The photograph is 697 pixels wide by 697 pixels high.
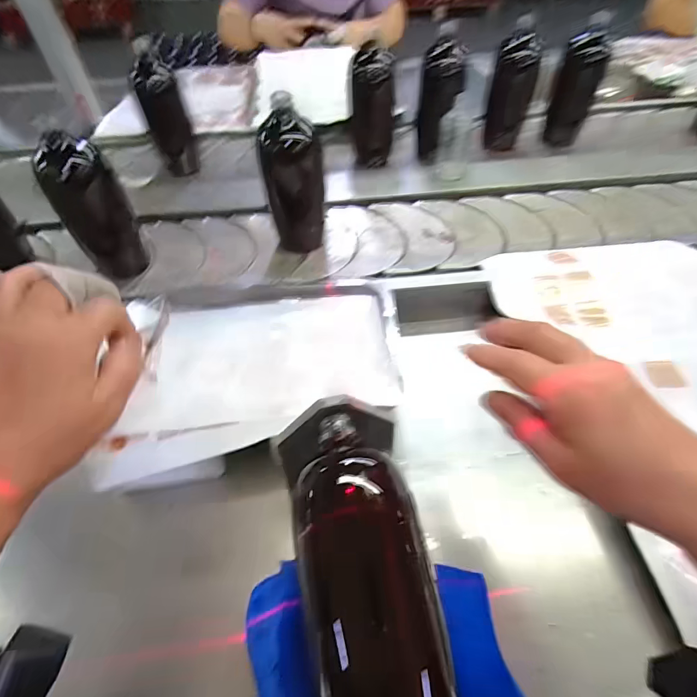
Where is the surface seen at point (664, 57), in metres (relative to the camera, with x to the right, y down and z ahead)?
(0.895, -0.825, 1.175)

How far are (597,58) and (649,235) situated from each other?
1.149 feet

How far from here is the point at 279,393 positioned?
414 millimetres

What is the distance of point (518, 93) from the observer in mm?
745

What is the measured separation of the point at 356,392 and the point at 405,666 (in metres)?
0.225

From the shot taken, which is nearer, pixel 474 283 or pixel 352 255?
pixel 474 283

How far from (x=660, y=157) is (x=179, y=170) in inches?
40.19

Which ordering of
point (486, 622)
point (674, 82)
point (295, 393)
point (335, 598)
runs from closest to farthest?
1. point (335, 598)
2. point (486, 622)
3. point (295, 393)
4. point (674, 82)

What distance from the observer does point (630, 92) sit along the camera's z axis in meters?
1.131

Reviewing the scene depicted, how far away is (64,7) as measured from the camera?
0.760m

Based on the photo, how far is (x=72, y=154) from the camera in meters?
0.479

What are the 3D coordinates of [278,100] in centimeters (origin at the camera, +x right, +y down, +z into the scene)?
(-8.2, -29.1, 48.7)

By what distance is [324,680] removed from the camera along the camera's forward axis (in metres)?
0.234

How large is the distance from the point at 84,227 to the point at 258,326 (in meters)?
0.265

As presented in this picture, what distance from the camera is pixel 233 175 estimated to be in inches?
31.67

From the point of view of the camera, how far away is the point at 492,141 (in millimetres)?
807

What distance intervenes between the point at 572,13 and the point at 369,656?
93.7 centimetres

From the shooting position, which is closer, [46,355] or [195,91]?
[46,355]

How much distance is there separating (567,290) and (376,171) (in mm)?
407

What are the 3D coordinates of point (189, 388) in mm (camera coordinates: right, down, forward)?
(-158, 39, 412)

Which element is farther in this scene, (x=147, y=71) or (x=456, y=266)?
(x=147, y=71)

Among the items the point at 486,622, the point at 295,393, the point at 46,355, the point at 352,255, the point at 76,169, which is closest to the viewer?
the point at 46,355

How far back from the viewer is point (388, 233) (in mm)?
645
